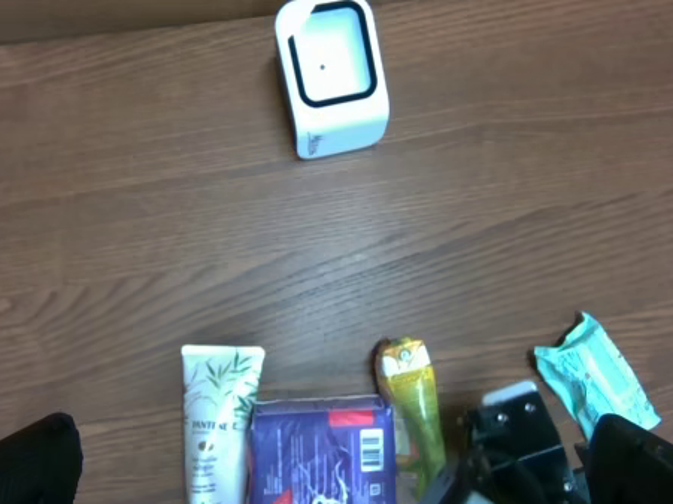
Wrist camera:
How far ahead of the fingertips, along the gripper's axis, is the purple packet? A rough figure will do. 220 millimeters.
